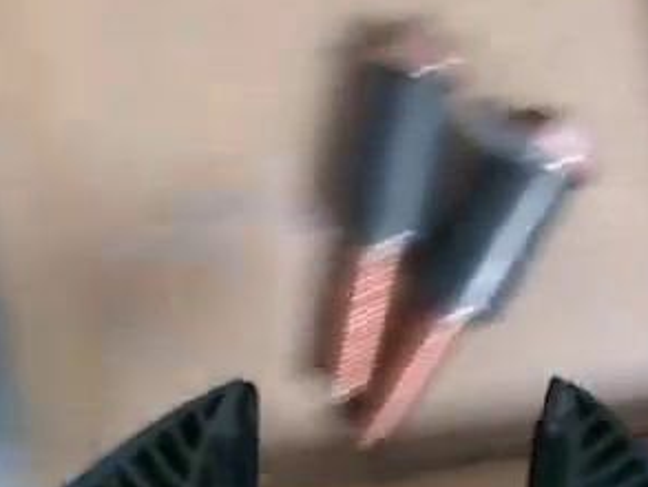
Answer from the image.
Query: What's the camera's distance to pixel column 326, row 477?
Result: It's about 20.0 centimetres away.
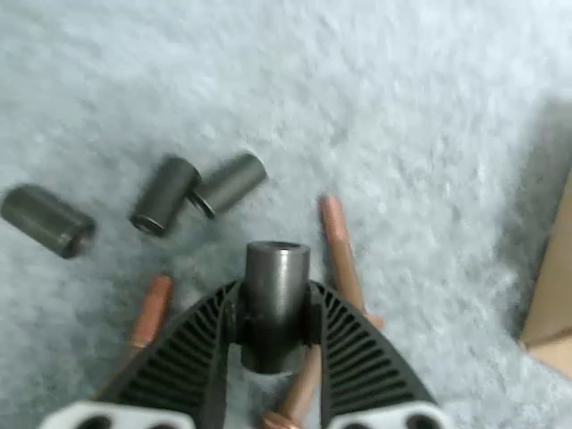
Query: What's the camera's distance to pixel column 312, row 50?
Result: It's about 24.8 centimetres away.
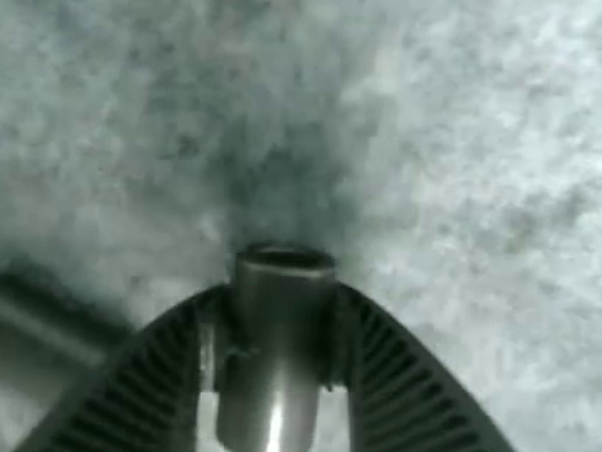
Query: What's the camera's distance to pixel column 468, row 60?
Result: It's about 11.5 centimetres away.
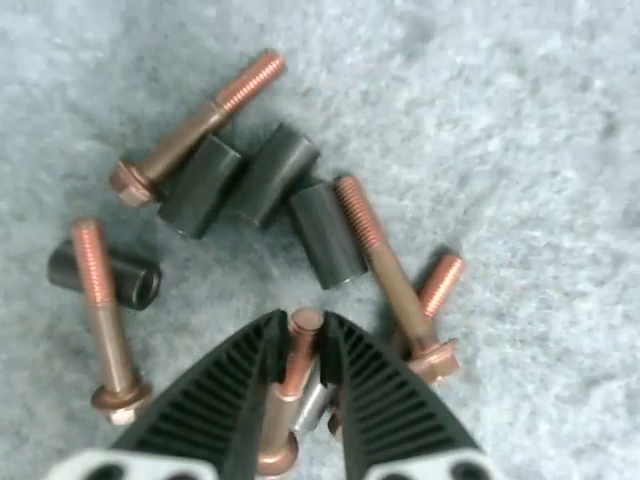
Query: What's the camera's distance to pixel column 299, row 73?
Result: It's about 16.1 centimetres away.
